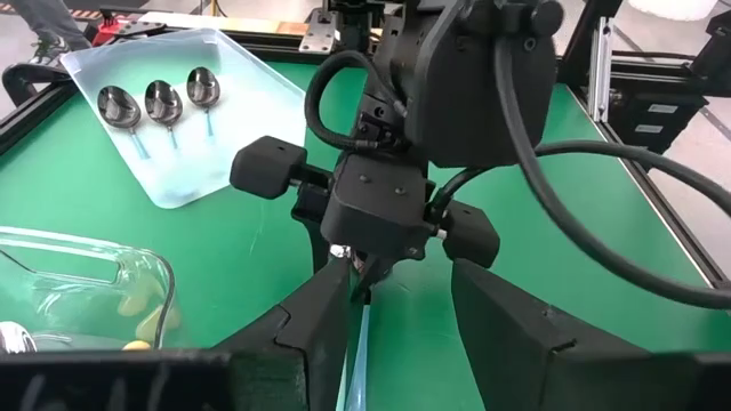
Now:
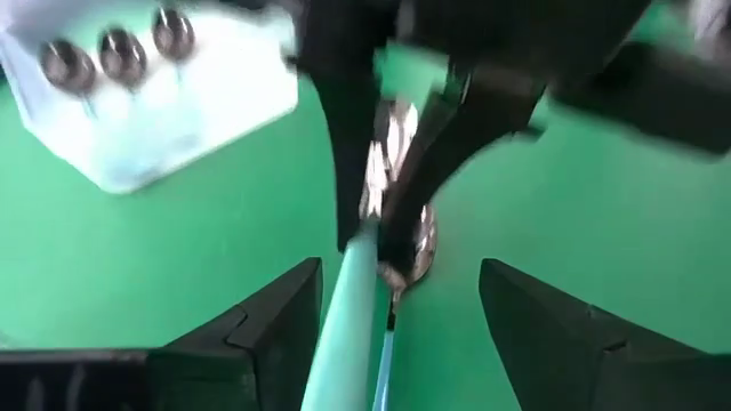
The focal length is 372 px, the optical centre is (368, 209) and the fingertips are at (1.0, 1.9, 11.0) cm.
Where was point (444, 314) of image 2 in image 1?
[403, 300]
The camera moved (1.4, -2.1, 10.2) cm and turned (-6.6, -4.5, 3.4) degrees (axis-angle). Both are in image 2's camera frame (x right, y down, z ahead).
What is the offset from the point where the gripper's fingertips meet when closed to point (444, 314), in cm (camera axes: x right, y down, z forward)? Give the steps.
Same point in image 1: (403, 300)
Lens distortion: small
Corrected for the turn = (403, 300) rotated by (6.6, 4.5, -3.4) degrees = (436, 253)
Disparity in y = 253 - 314 = -61 px
Pixels from centre = 253 - 209 = 44 px
Depth = (focal length * move down - pixels from centre * move ahead) / disparity = (372 * (-2.1) - 44 * 10.2) / (-61) = (-781.2 - 448.8) / (-61) = -1230 / (-61) = 20.2 cm
Right of the camera = (x - centre x) * depth / focal length = (444 - 368) * 20.2 / 372 = 4.1 cm
Down from the camera = (y - centre y) * depth / focal length = (314 - 209) * 20.2 / 372 = 5.7 cm
From the fingertips = (right, down, depth) - fingertips = (4.1, 5.7, 20.2) - (1.0, 1.9, 11.0) = (3.1, 3.8, 9.2) cm
If I closed now, would that point be between the fingertips? no
